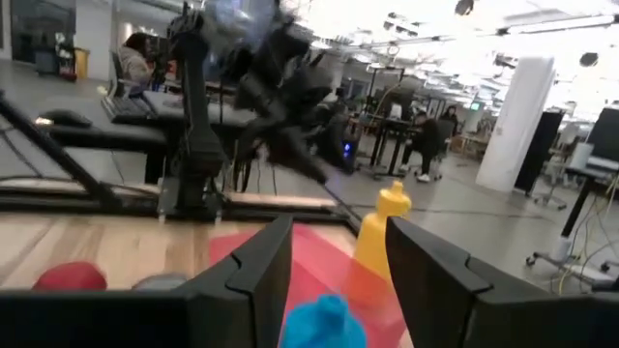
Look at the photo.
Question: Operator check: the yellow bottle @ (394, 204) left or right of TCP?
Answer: Right

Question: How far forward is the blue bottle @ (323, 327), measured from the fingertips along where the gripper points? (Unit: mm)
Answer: 30 millimeters

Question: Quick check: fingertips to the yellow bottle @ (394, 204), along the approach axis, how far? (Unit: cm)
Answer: 31.8 centimeters

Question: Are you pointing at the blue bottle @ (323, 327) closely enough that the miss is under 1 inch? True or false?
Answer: False

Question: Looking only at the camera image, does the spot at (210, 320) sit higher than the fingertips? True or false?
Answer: False

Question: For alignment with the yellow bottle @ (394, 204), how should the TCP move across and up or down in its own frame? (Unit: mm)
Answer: Right 110 millimeters, then down 145 millimeters

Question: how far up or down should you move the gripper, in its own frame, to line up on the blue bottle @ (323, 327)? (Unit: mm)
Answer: Down 76 millimeters

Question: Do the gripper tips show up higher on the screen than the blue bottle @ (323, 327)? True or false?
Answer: True

